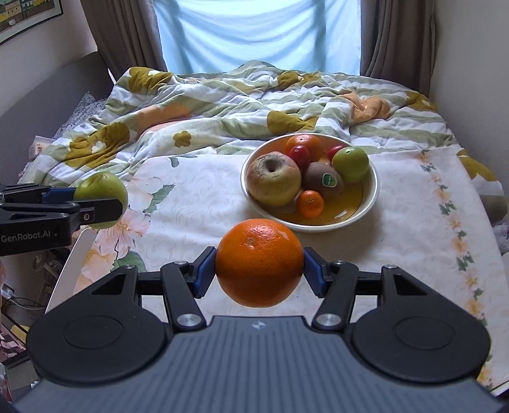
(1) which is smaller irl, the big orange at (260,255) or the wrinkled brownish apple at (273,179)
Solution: The big orange
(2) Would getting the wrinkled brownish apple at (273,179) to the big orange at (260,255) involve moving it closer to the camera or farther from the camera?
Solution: Closer
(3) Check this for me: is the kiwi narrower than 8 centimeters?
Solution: Yes
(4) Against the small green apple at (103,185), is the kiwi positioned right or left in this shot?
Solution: Right
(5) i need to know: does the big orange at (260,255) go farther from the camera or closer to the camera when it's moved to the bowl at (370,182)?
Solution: Farther
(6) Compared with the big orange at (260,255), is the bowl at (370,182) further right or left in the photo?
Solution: Right
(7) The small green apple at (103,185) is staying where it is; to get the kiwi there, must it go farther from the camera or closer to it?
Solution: Closer
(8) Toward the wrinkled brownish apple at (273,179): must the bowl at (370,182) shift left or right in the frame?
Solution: Left
